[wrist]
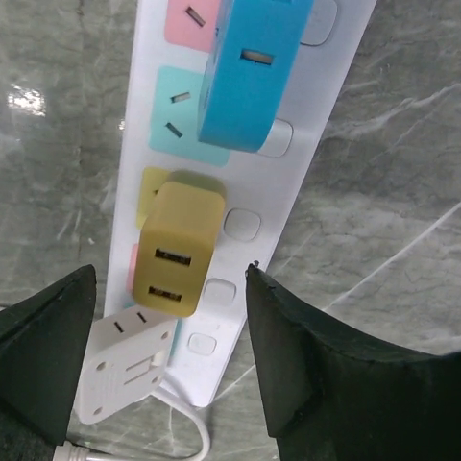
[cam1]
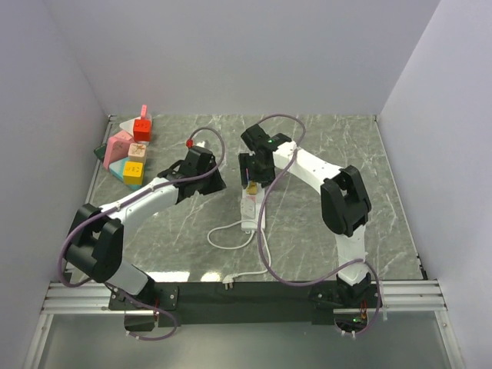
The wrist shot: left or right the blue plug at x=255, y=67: right
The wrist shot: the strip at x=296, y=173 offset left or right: right 5 centimeters
